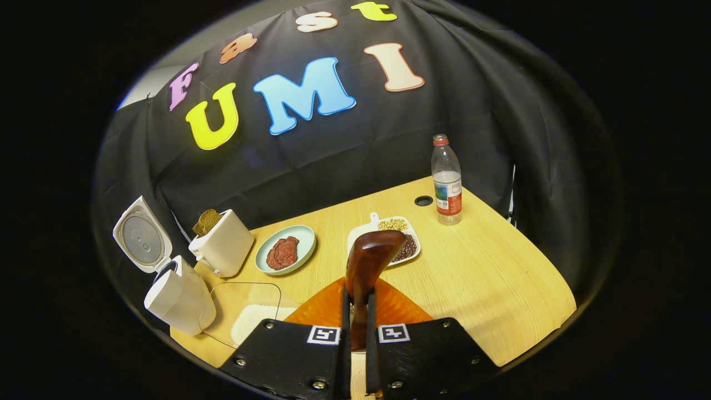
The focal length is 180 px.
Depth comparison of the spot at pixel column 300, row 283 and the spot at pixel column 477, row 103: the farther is the spot at pixel column 477, row 103.
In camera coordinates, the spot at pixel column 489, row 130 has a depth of 48.3 cm.
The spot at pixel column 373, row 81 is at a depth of 51.3 cm.
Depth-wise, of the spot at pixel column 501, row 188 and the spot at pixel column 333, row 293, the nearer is the spot at pixel column 333, row 293.
